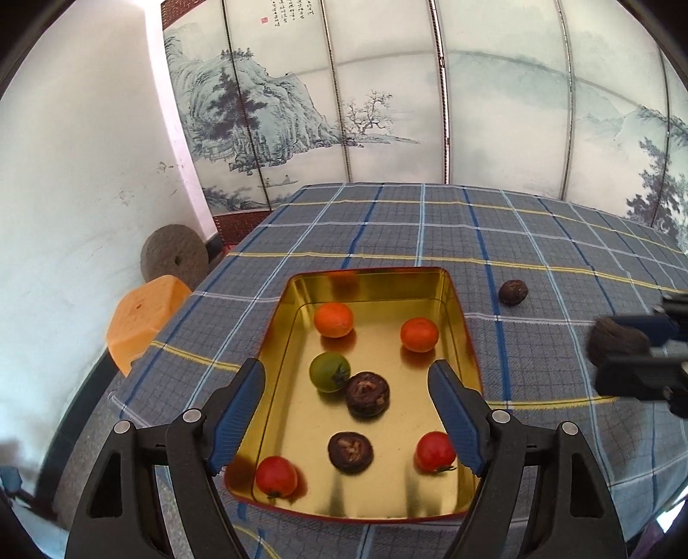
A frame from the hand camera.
<question>Compute the depth of the gold-lined tin at (453, 302) in camera coordinates.</question>
<answer>24.3 cm.</answer>
<question>how far away is the plaid-covered counter at (387, 224) from the camera in this shot</question>
<answer>46.4 cm.</answer>
<question>Depth comparison between the spot at pixel (248, 385) and the green fruit at (329, 371): which is farther?</question>
<answer>The green fruit at (329, 371).</answer>
<question>What's farther from the viewpoint: the spot at pixel (314, 149) or the spot at pixel (167, 291)?</question>
<answer>The spot at pixel (314, 149).</answer>
